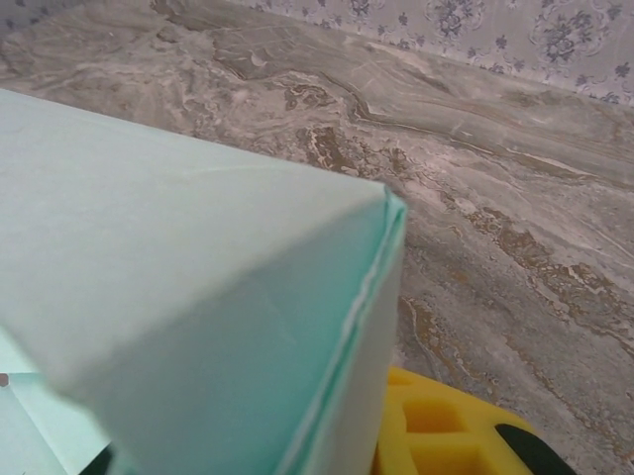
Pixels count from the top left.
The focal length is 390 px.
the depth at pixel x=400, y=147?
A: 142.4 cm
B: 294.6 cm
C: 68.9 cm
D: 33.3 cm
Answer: D
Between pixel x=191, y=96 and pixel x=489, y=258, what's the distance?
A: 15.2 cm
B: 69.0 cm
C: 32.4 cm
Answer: C
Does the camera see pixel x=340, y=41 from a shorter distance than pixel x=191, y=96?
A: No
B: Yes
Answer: A
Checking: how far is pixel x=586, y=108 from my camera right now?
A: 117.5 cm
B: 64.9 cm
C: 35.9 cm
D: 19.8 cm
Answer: C
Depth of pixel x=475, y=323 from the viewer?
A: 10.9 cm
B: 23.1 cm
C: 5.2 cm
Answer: B
